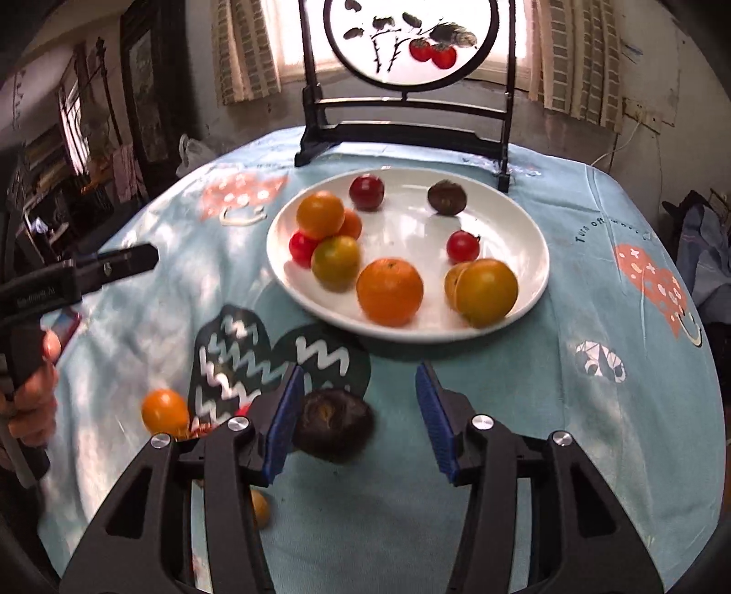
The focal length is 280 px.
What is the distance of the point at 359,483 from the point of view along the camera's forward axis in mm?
131

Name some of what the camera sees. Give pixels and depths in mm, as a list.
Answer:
- orange fruit (165,411): 136 mm
- white plate (526,220): 242 mm
- small yellow fruit (261,507): 109 mm
- dark brown fruit (334,425): 138 mm

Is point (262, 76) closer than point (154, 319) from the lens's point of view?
No

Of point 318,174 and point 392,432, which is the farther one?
point 318,174

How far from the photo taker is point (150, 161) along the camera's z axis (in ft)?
4.077

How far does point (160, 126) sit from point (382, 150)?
145.9 cm

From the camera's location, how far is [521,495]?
11.0 cm

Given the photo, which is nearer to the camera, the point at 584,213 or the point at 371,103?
the point at 584,213

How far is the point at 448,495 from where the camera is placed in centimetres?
11.9

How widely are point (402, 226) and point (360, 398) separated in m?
0.190

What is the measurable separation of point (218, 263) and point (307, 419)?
0.675 ft

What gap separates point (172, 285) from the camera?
0.833 ft

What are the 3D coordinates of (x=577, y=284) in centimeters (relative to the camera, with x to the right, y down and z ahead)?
(19.5, -1.2, 20.0)

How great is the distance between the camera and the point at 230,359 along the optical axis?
0.193m

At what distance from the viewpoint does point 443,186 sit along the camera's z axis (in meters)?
0.283

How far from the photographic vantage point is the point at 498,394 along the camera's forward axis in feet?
0.518

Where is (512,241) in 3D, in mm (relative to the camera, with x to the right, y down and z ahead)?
(151, -57, 249)

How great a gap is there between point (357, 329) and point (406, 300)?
0.125ft
